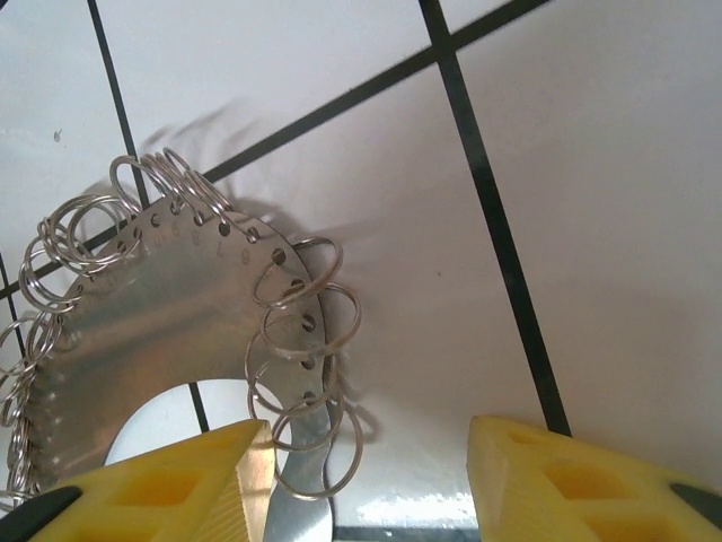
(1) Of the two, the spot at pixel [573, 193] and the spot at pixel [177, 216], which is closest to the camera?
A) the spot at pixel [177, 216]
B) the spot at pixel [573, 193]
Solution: B
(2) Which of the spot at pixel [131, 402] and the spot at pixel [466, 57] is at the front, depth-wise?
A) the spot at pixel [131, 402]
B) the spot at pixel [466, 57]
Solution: B
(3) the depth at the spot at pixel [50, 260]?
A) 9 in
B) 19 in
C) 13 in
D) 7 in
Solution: D
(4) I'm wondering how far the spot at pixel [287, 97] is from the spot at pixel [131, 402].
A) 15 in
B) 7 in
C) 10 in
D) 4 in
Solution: D
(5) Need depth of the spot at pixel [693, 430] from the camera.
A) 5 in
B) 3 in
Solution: B
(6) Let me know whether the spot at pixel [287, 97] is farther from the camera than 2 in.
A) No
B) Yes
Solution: B
